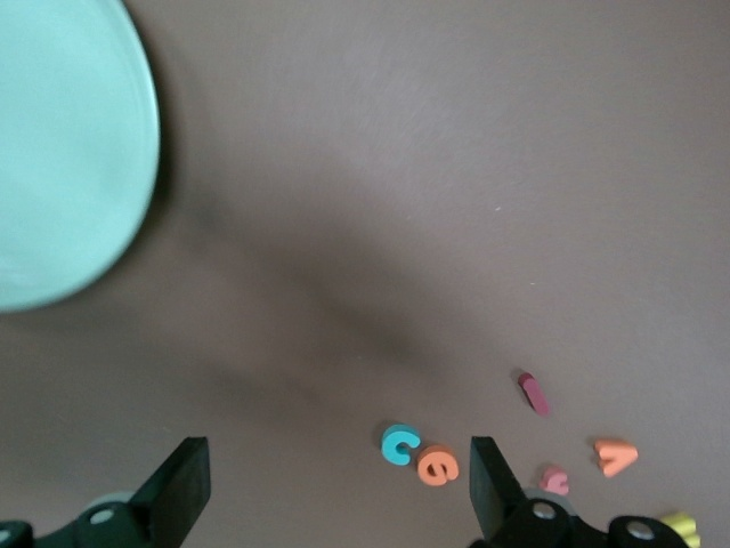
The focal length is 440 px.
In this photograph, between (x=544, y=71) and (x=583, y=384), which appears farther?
(x=583, y=384)

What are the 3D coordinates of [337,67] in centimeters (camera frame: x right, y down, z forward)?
(-1.7, -11.1, 23.1)

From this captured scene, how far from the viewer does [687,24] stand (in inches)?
9.00

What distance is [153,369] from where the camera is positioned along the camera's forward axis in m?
0.270

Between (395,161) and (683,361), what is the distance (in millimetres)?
219

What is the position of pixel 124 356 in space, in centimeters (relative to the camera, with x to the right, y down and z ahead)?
(-14.9, 4.7, 26.8)

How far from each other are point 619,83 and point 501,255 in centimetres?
11.0

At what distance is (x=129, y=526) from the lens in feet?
0.327

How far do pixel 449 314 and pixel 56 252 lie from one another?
0.225m

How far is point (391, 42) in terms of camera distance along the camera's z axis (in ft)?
0.750

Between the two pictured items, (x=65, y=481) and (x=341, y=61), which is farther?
(x=65, y=481)

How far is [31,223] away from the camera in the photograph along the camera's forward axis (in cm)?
24.1

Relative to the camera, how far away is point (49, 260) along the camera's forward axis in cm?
24.2

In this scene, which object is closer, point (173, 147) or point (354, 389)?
point (173, 147)

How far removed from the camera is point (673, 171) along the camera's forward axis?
246mm

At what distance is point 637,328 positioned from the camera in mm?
269

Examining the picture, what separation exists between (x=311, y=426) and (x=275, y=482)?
0.049 metres

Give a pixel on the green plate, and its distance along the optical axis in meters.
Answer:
(69, 148), 0.233 meters
